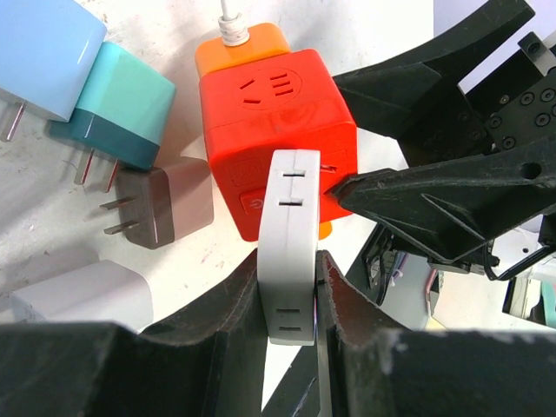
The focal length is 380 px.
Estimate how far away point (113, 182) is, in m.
0.190
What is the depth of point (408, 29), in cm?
48.8
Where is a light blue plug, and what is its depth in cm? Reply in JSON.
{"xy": [18, 45], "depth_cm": 12.6}
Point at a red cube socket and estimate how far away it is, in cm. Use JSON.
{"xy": [274, 108], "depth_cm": 15.5}
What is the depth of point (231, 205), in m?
0.166
